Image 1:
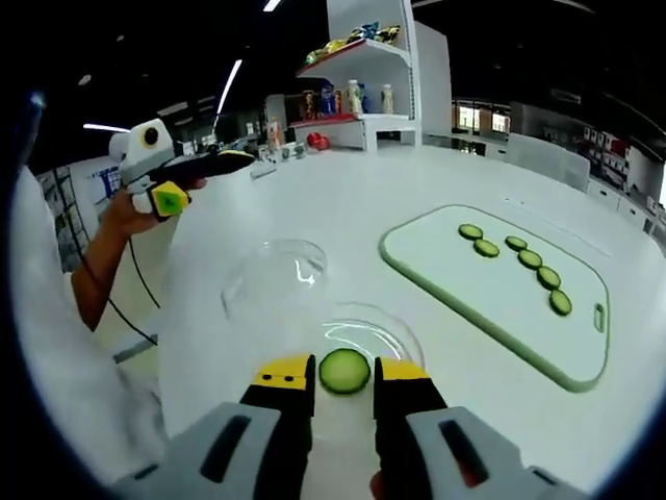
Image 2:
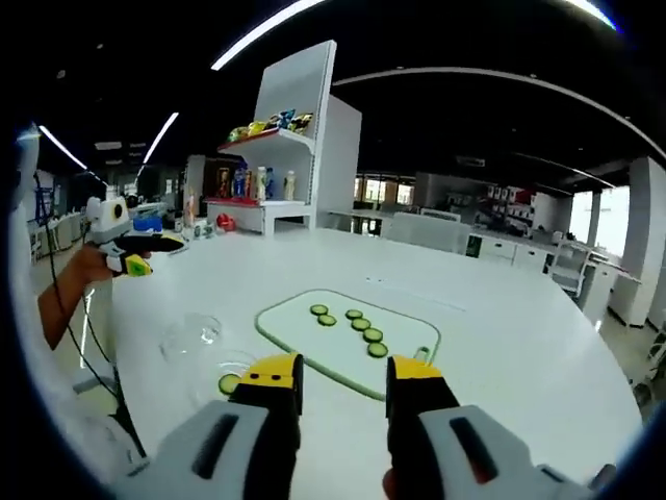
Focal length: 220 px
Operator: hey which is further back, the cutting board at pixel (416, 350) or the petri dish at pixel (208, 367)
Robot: The cutting board.
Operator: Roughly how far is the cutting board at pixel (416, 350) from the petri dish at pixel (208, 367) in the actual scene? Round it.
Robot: 30 cm.
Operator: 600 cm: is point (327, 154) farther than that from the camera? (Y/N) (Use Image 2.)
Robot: N.
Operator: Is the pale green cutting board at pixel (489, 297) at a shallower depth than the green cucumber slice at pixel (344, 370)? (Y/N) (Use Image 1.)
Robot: N.
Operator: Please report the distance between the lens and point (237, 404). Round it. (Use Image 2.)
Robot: 5 cm.
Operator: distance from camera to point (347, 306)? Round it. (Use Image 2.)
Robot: 42 cm.
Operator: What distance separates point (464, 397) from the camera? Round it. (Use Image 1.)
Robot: 10 cm.
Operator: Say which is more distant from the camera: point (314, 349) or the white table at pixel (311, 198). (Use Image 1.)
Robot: The white table at pixel (311, 198).
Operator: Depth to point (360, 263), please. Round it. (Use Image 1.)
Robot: 22 cm.
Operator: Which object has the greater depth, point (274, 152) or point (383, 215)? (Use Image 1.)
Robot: Point (274, 152).
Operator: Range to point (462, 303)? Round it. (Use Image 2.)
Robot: 46 cm.
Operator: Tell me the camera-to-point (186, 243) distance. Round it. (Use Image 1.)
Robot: 30 cm.
